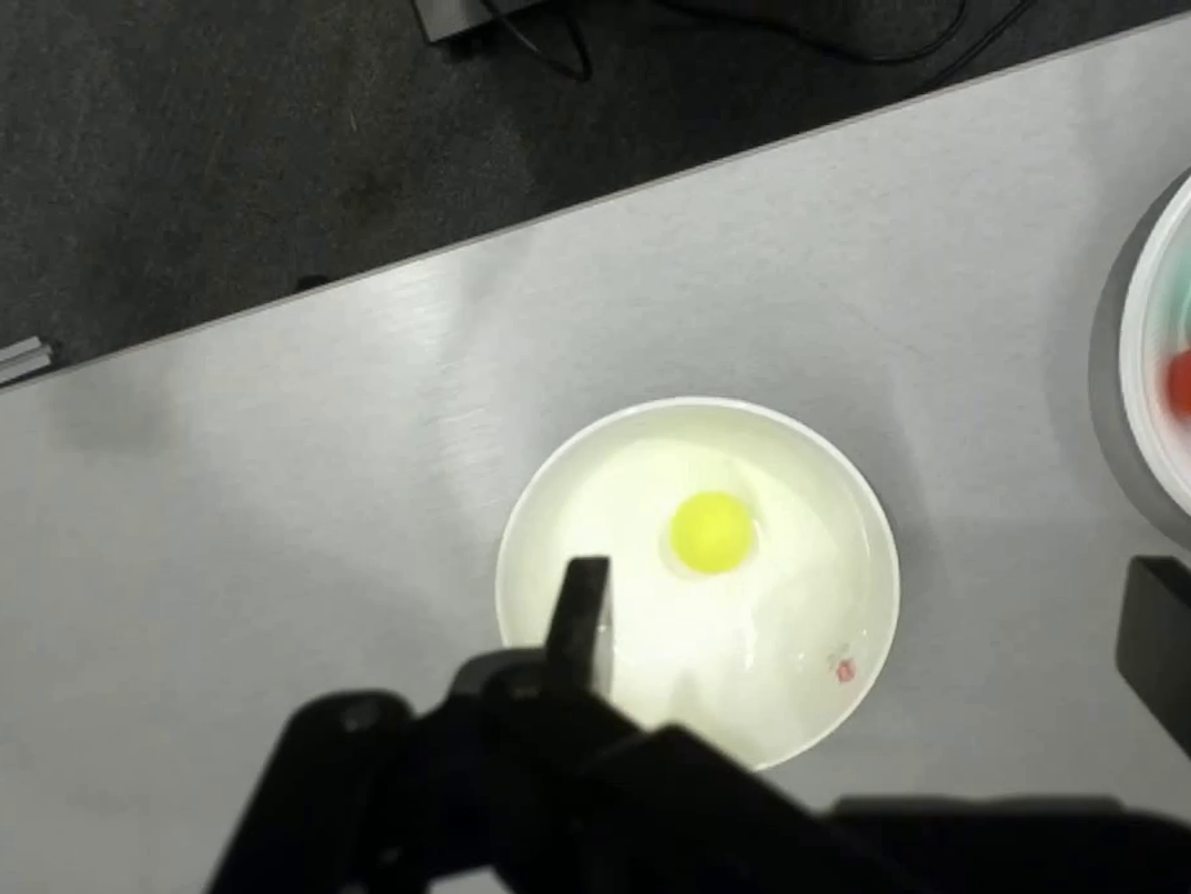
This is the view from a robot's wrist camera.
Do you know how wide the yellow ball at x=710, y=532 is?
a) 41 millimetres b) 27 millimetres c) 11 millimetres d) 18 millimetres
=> a) 41 millimetres
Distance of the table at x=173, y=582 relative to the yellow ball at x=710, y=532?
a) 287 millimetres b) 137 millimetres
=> a) 287 millimetres
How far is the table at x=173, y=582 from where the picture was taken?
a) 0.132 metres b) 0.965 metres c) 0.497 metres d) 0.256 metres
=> c) 0.497 metres
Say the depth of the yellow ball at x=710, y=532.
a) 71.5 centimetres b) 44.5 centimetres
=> b) 44.5 centimetres
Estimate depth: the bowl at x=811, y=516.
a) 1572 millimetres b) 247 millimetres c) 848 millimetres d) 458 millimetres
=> d) 458 millimetres
